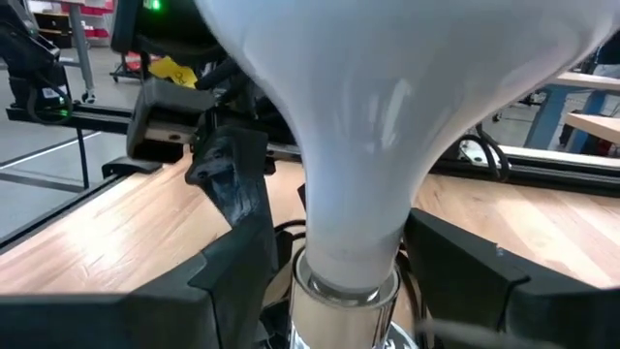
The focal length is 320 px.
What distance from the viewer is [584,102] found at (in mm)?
2447

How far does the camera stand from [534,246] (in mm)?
280

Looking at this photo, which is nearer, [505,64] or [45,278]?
[505,64]

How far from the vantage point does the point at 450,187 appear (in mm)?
381

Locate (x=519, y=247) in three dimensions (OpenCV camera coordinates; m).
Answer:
(0.184, 0.064, 0.276)

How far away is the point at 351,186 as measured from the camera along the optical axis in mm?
77

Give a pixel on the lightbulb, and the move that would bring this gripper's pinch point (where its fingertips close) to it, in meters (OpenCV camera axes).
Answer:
(387,116), offset (0.005, -0.030, -0.045)

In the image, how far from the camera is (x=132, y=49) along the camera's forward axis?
0.203 m

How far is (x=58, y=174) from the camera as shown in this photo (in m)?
1.859

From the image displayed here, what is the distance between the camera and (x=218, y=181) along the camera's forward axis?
186 millimetres

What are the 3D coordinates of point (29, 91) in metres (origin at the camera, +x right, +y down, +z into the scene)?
(-0.389, -0.115, 0.432)

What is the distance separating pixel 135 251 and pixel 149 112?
124mm

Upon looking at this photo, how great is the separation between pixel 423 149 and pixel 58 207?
316 millimetres

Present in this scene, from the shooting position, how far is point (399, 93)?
0.061 metres

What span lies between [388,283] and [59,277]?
0.211m

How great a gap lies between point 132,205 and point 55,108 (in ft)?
0.962

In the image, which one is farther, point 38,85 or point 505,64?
point 38,85

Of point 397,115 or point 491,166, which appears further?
point 491,166
